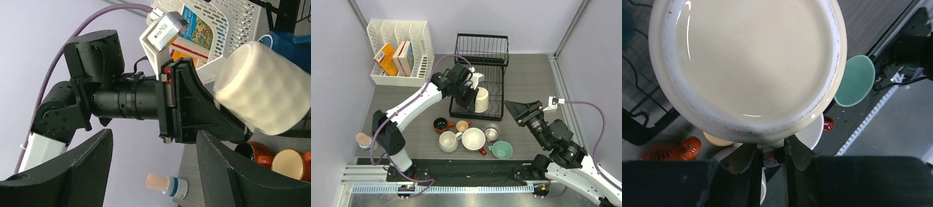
> The gripper must shift which way to line up with the blue mug located at column 295, row 53, left or right?
right
> How far back from the lens is the blue mug located at column 295, row 53?
approx. 0.373 m
